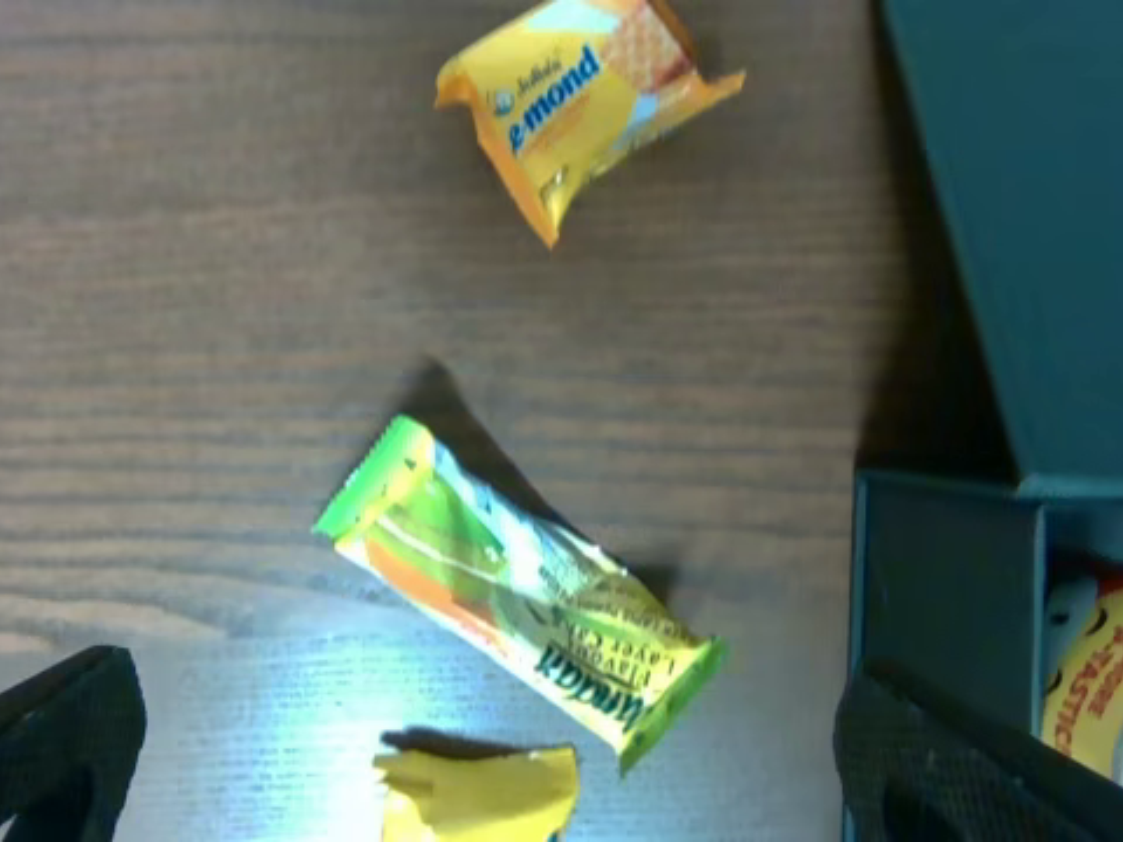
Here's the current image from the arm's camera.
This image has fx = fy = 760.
- Which direction in the image, down or up, should the green packet at (511,581) be moved toward the yellow packet at (501,798)?
= down
- Does the green packet at (511,581) stay within the width that fits between gripper fingers opened to 2 centimetres?
= no
